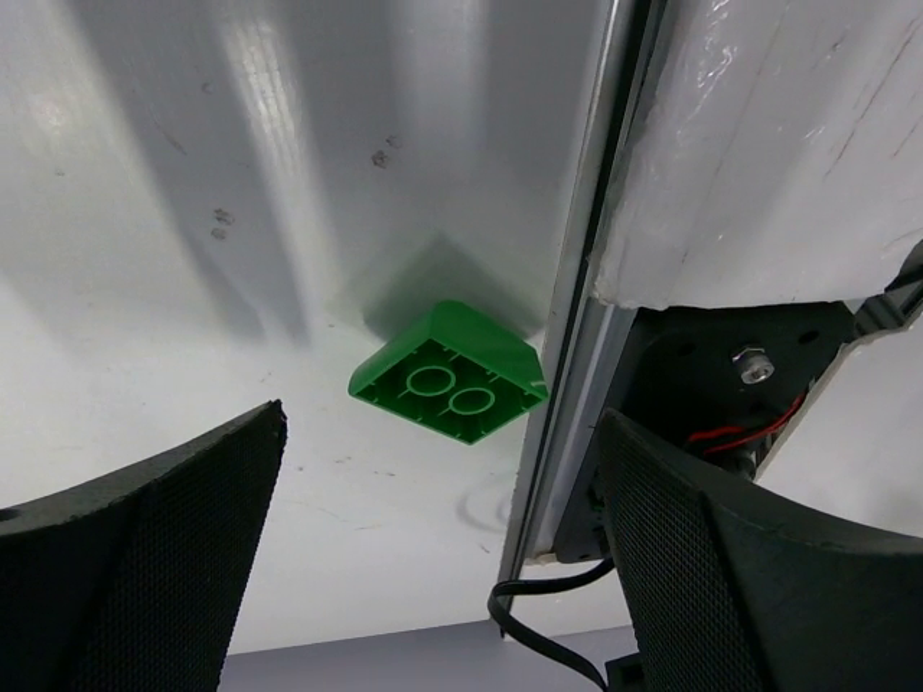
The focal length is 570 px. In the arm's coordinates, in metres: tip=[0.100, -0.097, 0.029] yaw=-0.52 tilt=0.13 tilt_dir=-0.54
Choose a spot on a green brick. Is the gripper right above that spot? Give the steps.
Green brick: pixel (450, 382)
Spot straight below the gripper: (434, 393)
Offset right in the picture ≈ 0.005 m
Offset up in the picture ≈ 0.004 m
Picture right, in the arm's axes = (cos(yaw), sin(yaw)) = (cos(-0.52), sin(-0.52)) = (0.868, -0.497)
Picture up, in the arm's axes = (-sin(yaw), cos(yaw)) = (0.497, 0.868)
Move = offset right × picture right + offset up × picture up = 0.005 × (0.868, -0.497) + 0.004 × (0.497, 0.868) = (0.006, 0.001) m
Target = tip + move = (0.100, -0.097) + (0.006, 0.001) = (0.106, -0.096) m
Distance to move = √(0.006² + 0.001²) = 0.006 m
Lined up (within 0.02 m)? 0.006 < 0.02, so yes
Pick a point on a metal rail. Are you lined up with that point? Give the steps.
Metal rail: pixel (577, 346)
Spot straight below the gripper: (434, 393)
Offset right in the picture ≈ 0.048 m
Offset up in the picture ≈ -0.015 m, after correcting for the viewing angle (in raw pixels, the point is above the landing spot)
Picture right, in the arm's axes = (cos(yaw), sin(yaw)) = (cos(-0.52), sin(-0.52)) = (0.868, -0.497)
Picture up, in the arm's axes = (-sin(yaw), cos(yaw)) = (0.497, 0.868)
Move = offset right × picture right + offset up × picture up = 0.048 × (0.868, -0.497) + (-0.015) × (0.497, 0.868) = (0.034, -0.037) m
Target = tip + move = (0.100, -0.097) + (0.034, -0.037) = (0.134, -0.134) m
Distance to move = √(0.034² + (-0.037)²) = 0.050 m
Lined up (within 0.02 m)? 0.050 ≥ 0.02, so no
